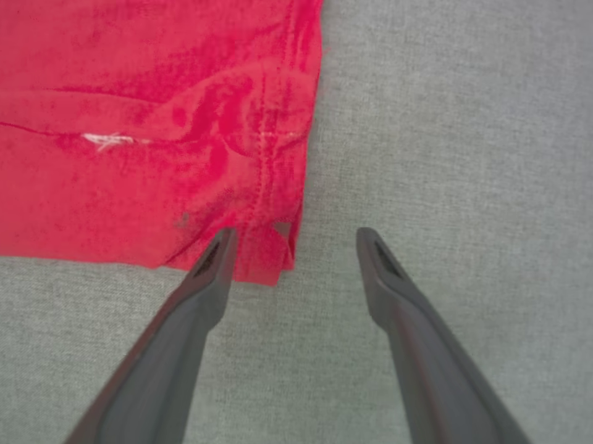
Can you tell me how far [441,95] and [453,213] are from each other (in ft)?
0.185

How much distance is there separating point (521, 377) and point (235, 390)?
5.67 inches

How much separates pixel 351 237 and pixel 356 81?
2.81 inches

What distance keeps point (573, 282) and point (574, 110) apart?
0.296 feet

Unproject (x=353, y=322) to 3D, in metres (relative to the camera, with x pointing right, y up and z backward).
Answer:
(0.026, -0.047, -0.141)

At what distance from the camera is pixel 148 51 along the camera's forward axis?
0.126 meters

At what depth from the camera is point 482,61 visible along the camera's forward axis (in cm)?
14.7

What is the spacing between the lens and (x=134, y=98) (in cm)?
12.5

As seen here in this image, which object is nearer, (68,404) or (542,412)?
(68,404)

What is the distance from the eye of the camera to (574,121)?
0.154 metres

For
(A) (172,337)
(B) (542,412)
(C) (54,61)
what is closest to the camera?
(A) (172,337)

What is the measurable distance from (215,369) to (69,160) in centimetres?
10.9

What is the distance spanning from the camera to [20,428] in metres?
0.131

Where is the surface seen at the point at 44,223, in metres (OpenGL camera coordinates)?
(-0.105, -0.001, -0.122)

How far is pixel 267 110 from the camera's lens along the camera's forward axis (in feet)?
0.414

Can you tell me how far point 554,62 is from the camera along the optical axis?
15.3cm

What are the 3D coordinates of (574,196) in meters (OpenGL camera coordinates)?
(0.144, 0.013, -0.154)

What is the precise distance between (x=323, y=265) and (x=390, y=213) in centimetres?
3.9

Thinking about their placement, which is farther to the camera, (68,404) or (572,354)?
(572,354)

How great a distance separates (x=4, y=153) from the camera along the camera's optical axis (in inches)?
4.72

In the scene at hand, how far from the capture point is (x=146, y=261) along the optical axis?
12.7cm

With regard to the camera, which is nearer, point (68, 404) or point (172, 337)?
point (172, 337)

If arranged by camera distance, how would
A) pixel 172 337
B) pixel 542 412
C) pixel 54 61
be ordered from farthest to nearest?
pixel 542 412
pixel 54 61
pixel 172 337
